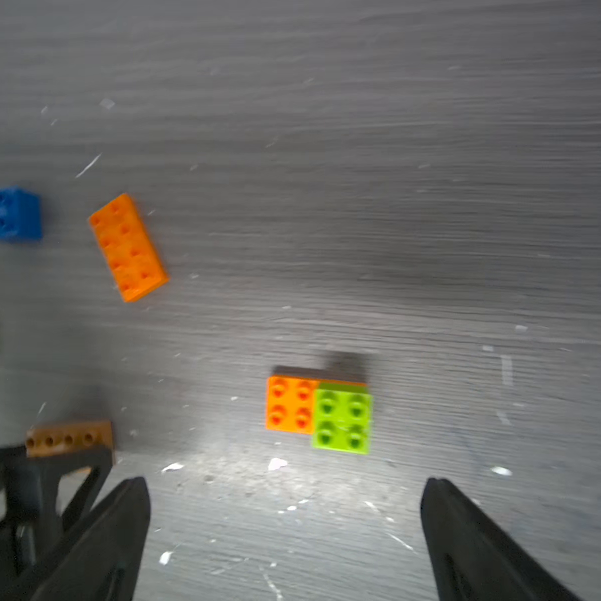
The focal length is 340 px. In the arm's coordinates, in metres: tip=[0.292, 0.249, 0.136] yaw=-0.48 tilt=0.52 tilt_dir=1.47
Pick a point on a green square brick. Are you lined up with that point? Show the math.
Green square brick: pixel (344, 401)
Where the gripper would land: (333, 404)
Error right in the image ~ 0.005 m
Error up in the image ~ 0.001 m
Image right, in the arm's axes = (cos(yaw), sin(yaw)) = (cos(-0.48), sin(-0.48)) = (0.887, -0.462)
Image up, in the arm's axes = (-sin(yaw), cos(yaw)) = (0.462, 0.887)
Move = error right * image right + error up * image up = 0.005 * (0.887, -0.462) + 0.001 * (0.462, 0.887) = (0.005, -0.001) m
Goal = tip + move = (0.292, 0.249) + (0.005, -0.001) = (0.297, 0.248) m
Length of the move = sqrt(0.005**2 + (-0.001)**2) = 0.005 m
Lined up (within 0.02 m)? 0.005 < 0.02, so yes
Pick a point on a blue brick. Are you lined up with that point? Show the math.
Blue brick: pixel (10, 220)
Where the gripper would land: (333, 404)
Error right in the image ~ -0.230 m
Error up in the image ~ 0.107 m
Image right, in the arm's axes = (cos(yaw), sin(yaw)) = (cos(-0.48), sin(-0.48)) = (0.887, -0.462)
Image up, in the arm's axes = (-sin(yaw), cos(yaw)) = (0.462, 0.887)
Move = error right * image right + error up * image up = -0.230 * (0.887, -0.462) + 0.107 * (0.462, 0.887) = (-0.155, 0.201) m
Goal = tip + move = (0.292, 0.249) + (-0.155, 0.201) = (0.137, 0.450) m
Length of the move = sqrt((-0.155)**2 + 0.201**2) = 0.254 m
Lined up (within 0.02 m)? 0.254 >= 0.02, so no
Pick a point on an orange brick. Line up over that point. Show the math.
Orange brick: pixel (126, 247)
Where the gripper would land: (333, 404)
Error right in the image ~ -0.144 m
Error up in the image ~ 0.088 m
Image right, in the arm's axes = (cos(yaw), sin(yaw)) = (cos(-0.48), sin(-0.48)) = (0.887, -0.462)
Image up, in the arm's axes = (-sin(yaw), cos(yaw)) = (0.462, 0.887)
Move = error right * image right + error up * image up = -0.144 * (0.887, -0.462) + 0.088 * (0.462, 0.887) = (-0.087, 0.145) m
Goal = tip + move = (0.292, 0.249) + (-0.087, 0.145) = (0.205, 0.394) m
Length of the move = sqrt((-0.087)**2 + 0.145**2) = 0.169 m
Lined up already (within 0.02 m)? 0.169 >= 0.02, so no
